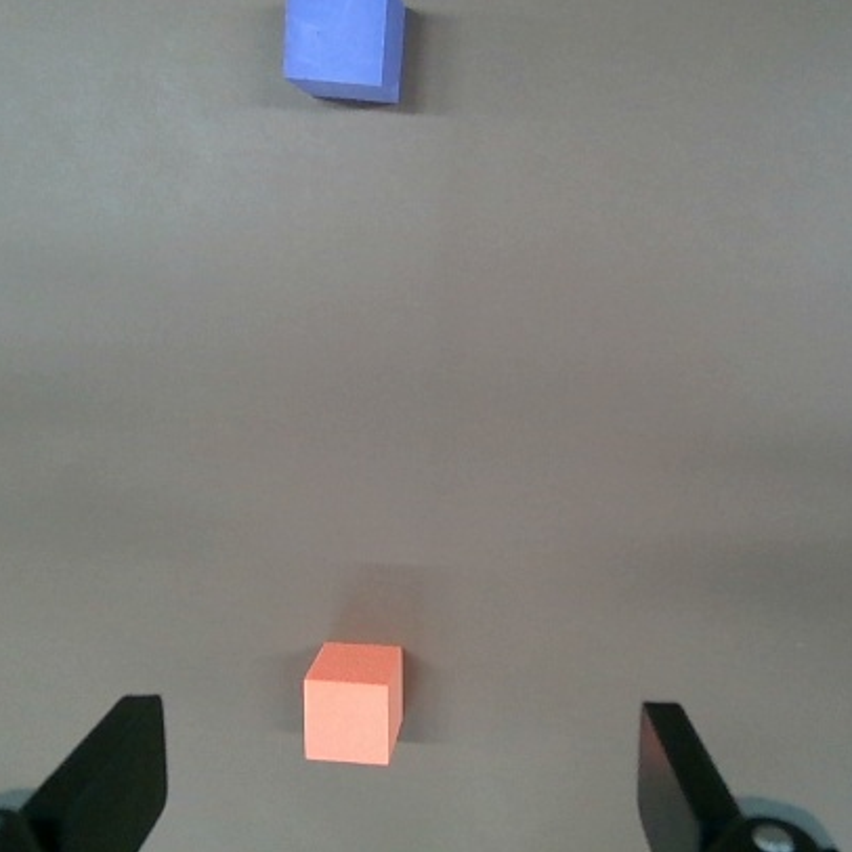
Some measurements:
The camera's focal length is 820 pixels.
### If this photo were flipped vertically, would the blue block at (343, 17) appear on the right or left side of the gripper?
left

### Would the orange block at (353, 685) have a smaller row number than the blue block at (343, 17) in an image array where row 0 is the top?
no

